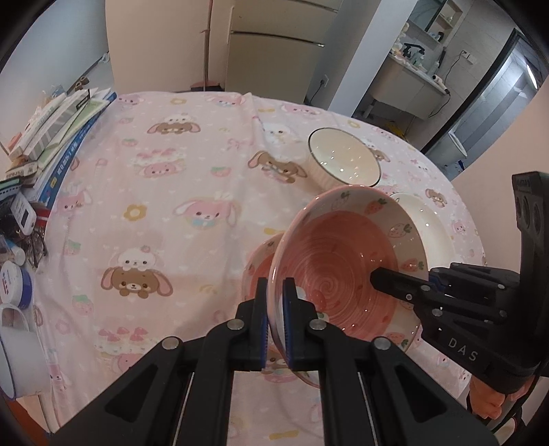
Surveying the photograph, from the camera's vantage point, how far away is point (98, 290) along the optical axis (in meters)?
0.178

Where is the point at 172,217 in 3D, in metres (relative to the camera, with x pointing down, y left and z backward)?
(-0.014, 0.126, -0.241)

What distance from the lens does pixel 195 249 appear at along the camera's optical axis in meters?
0.231

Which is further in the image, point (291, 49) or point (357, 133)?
point (291, 49)

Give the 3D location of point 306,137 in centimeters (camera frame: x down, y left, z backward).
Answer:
(-17.0, -6.2, -36.0)

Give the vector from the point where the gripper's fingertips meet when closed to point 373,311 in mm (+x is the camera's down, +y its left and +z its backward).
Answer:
(32, -82, -17)

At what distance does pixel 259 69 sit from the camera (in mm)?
931

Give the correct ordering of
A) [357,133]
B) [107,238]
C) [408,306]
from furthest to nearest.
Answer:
[357,133] > [107,238] > [408,306]

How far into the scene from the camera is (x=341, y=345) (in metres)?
0.064

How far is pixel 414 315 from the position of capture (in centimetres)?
11.8

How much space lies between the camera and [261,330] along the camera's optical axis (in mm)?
78

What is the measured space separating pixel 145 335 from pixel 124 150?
0.280 metres

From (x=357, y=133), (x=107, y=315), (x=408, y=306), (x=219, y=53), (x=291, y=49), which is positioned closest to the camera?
(x=408, y=306)

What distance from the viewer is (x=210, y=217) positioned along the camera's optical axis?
0.829 feet

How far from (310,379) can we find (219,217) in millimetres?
208

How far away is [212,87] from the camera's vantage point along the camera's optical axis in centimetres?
117.2

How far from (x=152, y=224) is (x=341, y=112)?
1614mm

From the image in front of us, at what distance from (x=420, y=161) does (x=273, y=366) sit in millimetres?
581

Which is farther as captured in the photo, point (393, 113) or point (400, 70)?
point (393, 113)

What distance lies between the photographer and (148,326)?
0.181m

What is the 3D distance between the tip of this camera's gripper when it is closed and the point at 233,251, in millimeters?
119

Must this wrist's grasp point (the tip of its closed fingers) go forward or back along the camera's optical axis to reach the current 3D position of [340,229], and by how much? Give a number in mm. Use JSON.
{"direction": "forward", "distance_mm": 20}

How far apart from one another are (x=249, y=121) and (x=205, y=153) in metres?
0.101

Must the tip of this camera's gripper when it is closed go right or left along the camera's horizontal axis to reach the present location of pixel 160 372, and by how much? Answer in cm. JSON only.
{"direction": "left", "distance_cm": 3.6}

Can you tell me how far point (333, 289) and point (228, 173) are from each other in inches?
8.32

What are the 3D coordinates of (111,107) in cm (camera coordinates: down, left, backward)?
(-25.0, 33.4, -28.3)

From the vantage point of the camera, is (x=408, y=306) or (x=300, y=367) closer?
(x=300, y=367)
